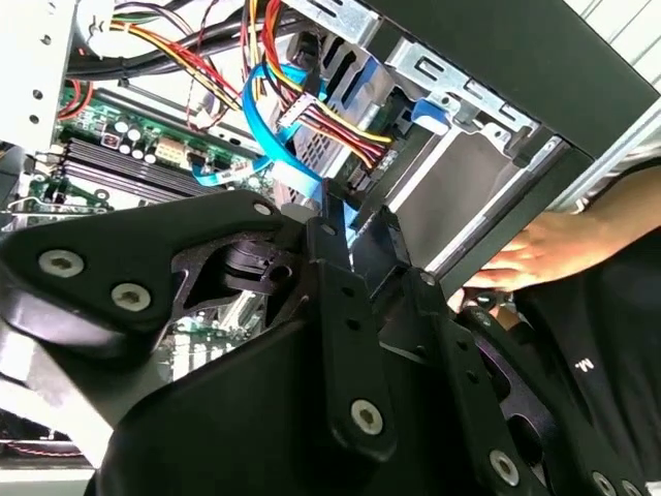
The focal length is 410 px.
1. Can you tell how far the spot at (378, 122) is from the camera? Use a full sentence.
The depth at the spot at (378, 122) is 7.5in.
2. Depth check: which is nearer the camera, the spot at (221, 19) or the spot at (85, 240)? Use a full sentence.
Checking the spot at (221, 19) against the spot at (85, 240), the one with less depth is the spot at (85, 240).
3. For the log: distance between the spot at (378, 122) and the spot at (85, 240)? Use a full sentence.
The direct distance between the spot at (378, 122) and the spot at (85, 240) works out to 5.7in.
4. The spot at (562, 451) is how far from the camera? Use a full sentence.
The distance from the camera to the spot at (562, 451) comes out to 3.4in.
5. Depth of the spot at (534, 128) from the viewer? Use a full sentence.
The depth at the spot at (534, 128) is 7.3in.
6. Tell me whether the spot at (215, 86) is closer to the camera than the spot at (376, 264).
no
